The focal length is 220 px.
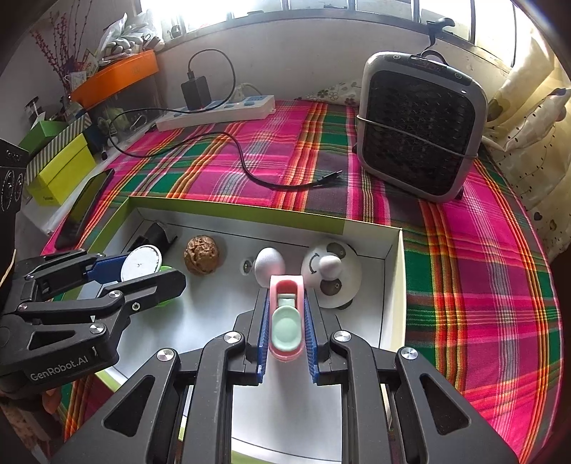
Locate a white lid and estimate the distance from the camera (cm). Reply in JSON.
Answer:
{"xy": [141, 263], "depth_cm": 11.9}

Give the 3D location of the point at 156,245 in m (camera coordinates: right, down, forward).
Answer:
(-0.106, 0.005, 0.162)

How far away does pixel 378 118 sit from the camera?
0.159 metres

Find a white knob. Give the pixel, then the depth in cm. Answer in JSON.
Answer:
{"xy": [269, 262], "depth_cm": 13.3}

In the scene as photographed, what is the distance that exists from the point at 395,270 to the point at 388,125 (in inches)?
4.94

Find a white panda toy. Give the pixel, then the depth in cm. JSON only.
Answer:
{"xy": [335, 275], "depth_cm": 12.5}

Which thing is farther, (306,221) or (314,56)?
(314,56)

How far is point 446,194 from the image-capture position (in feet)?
0.517

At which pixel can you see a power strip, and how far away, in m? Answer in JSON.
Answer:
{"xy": [218, 111], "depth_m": 0.334}

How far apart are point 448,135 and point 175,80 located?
2.111 ft

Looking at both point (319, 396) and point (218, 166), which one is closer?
point (319, 396)

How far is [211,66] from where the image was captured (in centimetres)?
39.7

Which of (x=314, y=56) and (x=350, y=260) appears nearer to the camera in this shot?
(x=350, y=260)

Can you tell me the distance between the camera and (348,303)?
0.132m

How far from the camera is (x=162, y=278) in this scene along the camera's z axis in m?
0.113

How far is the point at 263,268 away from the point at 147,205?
0.444 feet

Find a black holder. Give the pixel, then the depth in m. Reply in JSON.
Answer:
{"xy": [157, 232], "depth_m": 0.163}

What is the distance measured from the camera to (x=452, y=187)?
0.492ft

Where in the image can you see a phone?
(84,207)

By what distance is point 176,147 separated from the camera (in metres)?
0.308

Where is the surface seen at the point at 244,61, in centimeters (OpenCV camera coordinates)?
(-8.9, -41.0, 37.8)

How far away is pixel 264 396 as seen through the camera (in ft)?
0.338

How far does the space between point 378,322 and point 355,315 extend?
0.016 meters
